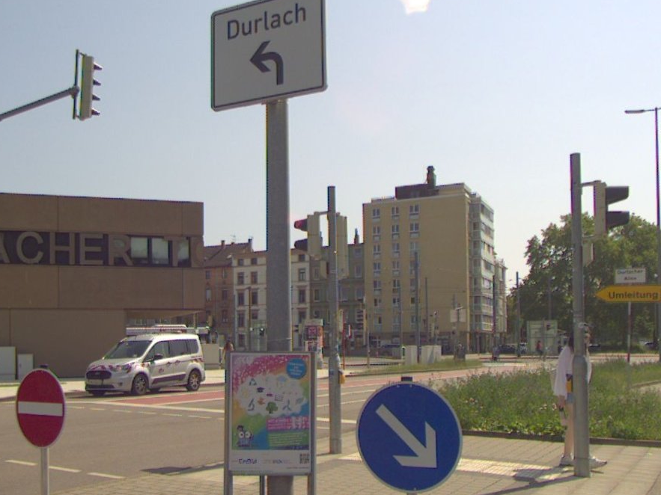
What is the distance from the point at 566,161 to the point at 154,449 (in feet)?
20.2

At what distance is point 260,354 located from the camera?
5.44m

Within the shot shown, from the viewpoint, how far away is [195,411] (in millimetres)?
14451

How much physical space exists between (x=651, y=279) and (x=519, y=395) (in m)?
4.42

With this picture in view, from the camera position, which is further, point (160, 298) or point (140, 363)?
point (160, 298)

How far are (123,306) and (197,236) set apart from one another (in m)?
4.57

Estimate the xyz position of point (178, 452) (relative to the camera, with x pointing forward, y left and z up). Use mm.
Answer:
(9376, 2013, -2598)

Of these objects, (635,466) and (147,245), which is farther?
(147,245)

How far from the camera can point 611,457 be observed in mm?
9699

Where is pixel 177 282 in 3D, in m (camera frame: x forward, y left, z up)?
(32.22, 6.82, -1.47)

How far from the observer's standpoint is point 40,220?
98.3 ft

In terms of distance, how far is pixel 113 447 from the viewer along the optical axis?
9569mm

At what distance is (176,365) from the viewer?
2221 centimetres

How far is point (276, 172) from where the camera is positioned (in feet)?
18.4

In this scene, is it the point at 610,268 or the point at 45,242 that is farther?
the point at 45,242

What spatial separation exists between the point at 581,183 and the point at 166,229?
25.5 m

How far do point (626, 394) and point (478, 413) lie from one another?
2.67 m

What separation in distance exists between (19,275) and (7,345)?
292 centimetres

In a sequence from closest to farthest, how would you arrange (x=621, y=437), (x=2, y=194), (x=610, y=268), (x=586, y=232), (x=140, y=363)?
(x=586, y=232) → (x=621, y=437) → (x=610, y=268) → (x=140, y=363) → (x=2, y=194)

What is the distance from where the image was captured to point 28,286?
29.5 meters

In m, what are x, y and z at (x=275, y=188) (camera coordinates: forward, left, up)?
(5.63, 0.43, 0.42)

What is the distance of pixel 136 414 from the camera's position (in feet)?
44.8

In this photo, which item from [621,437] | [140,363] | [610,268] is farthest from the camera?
[140,363]
